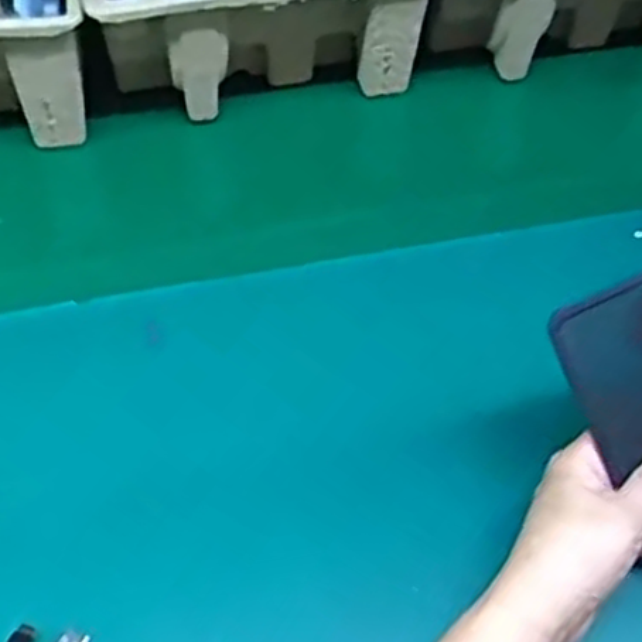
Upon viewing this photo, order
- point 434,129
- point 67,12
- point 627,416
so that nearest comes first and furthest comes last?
point 627,416, point 67,12, point 434,129

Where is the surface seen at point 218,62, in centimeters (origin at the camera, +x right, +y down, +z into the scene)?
(-6.7, -16.9, 63.5)

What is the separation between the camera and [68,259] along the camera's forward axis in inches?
29.59

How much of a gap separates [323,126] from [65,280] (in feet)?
0.769

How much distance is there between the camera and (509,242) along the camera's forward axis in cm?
60.6

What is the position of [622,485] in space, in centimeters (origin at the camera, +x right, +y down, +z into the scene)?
(13.8, 7.5, 43.9)

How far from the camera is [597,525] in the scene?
0.407 metres

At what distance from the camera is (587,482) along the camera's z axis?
43.5cm

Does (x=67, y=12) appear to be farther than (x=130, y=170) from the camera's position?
No

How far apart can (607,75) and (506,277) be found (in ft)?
0.646

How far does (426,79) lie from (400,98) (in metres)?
0.022

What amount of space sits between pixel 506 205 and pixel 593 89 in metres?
0.110

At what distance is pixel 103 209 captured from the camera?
73.8 cm

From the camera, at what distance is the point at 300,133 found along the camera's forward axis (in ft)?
2.350

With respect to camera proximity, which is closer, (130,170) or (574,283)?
(574,283)

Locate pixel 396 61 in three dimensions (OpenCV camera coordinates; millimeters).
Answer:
(53, -180, 667)

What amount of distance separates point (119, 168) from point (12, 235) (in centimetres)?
9.5

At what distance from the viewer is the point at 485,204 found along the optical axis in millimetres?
749

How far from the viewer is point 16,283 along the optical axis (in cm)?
75.0

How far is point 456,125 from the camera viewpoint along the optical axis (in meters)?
0.710

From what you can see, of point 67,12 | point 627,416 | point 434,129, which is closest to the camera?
point 627,416

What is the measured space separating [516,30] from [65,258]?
37.7 centimetres

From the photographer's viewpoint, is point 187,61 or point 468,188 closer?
point 187,61
